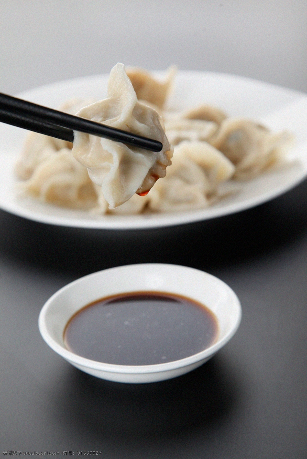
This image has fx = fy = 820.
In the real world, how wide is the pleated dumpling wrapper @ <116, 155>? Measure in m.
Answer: 0.040
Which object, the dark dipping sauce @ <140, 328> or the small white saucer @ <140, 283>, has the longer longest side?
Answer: small white saucer
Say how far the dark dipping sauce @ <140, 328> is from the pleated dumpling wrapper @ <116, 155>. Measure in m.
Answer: 0.099
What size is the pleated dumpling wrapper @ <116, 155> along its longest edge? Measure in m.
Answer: 0.058
